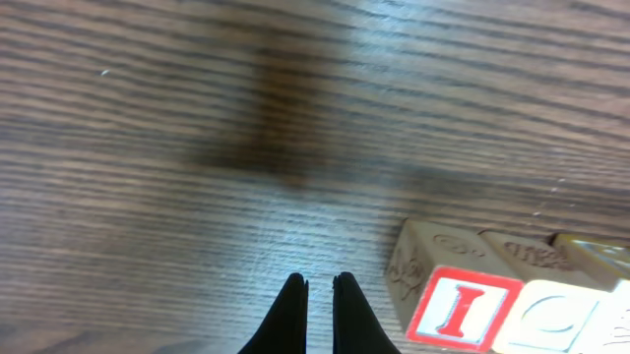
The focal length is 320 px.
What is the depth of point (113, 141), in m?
0.11
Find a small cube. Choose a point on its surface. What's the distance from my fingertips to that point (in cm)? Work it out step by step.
Where the fingertips would meet: at (312, 291), depth: about 9.5 cm
Small cube: at (454, 285), depth: about 9.6 cm
Ahead = object depth - fingertip depth = 9.6 - 9.5 = 0.1 cm
Right of the fingertips: about 4.3 cm
Down from the fingertips: about -0.1 cm
Distance = sqrt(ahead^2 + right^2 + down^2) = sqrt(0.1^2 + 4.3^2 + (-0.1)^2) = 4.3 cm
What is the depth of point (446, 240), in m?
0.11
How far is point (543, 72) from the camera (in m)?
0.10
